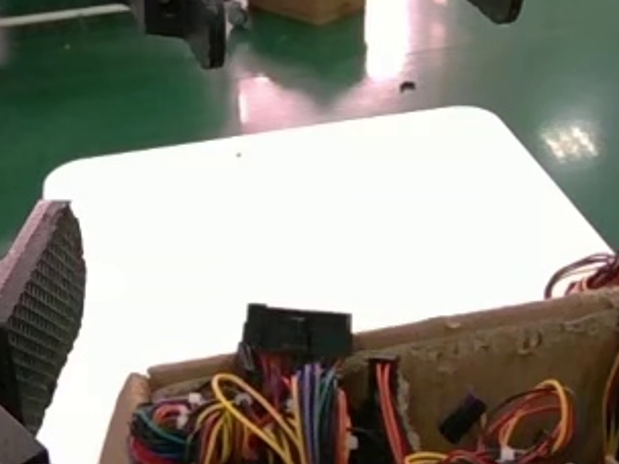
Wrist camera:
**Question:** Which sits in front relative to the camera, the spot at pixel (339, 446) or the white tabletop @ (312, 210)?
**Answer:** the spot at pixel (339, 446)

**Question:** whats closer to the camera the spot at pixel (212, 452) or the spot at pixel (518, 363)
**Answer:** The spot at pixel (212, 452), I think.

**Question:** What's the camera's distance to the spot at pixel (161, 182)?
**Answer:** Depth: 103.1cm.

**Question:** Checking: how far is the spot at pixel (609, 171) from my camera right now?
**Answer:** About 211.6cm from the camera.

